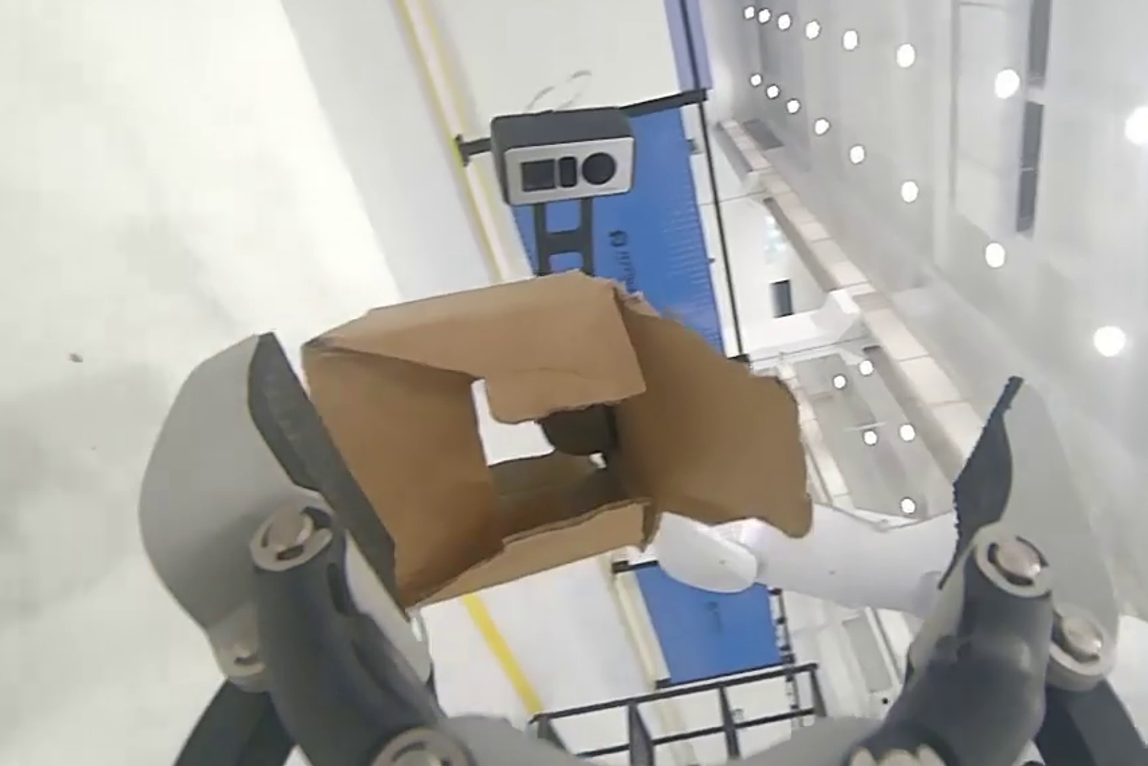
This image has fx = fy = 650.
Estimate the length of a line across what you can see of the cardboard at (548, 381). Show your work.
True size ≈ 8.2 cm
Edges: (530, 280), (580, 558)
Size in pixels = √((580 − 530)² + (558 − 280)²) = 282 px
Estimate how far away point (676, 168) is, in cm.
309.0
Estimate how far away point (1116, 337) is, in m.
4.70
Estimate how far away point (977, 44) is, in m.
5.35
